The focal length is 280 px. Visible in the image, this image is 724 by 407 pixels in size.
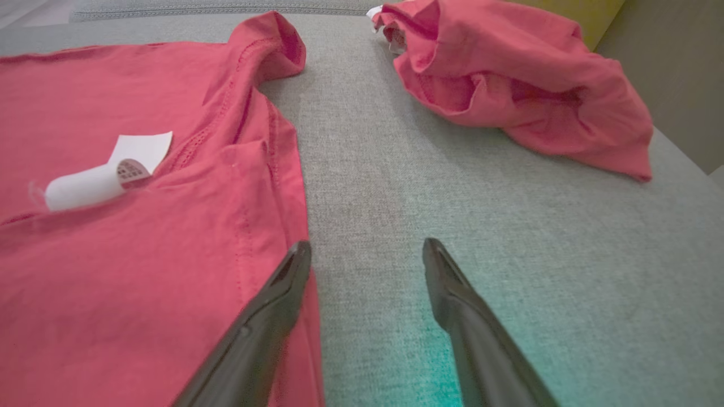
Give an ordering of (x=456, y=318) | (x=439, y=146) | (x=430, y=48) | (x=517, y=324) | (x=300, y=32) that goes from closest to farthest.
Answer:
1. (x=456, y=318)
2. (x=517, y=324)
3. (x=430, y=48)
4. (x=439, y=146)
5. (x=300, y=32)

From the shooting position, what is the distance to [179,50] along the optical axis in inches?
6.74

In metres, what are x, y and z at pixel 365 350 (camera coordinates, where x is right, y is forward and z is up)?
(0.001, 0.094, -0.042)

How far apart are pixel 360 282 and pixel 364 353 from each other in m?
0.025

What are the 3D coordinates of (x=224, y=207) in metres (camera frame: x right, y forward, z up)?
(-0.051, 0.103, 0.007)

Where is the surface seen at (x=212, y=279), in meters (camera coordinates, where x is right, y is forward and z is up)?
(-0.050, 0.093, -0.018)

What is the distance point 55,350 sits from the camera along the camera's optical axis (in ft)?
0.257

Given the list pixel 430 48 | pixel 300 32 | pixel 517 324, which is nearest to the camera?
pixel 517 324

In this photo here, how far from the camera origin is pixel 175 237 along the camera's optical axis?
9.7 cm

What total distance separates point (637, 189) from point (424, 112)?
0.131 m

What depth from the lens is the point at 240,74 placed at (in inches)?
5.13

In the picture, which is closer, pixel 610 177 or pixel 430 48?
pixel 430 48

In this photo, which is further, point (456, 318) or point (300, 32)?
point (300, 32)

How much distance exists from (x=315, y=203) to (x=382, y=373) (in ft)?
0.235

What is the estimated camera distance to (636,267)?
0.124m

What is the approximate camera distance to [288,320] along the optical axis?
81mm

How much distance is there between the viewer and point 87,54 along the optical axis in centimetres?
16.6

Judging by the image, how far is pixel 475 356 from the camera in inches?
2.57

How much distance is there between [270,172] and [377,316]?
0.229 feet

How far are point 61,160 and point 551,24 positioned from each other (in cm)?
30.7

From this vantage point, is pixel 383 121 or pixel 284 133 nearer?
pixel 284 133

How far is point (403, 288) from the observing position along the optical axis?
0.106m

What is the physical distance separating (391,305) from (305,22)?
0.895 feet
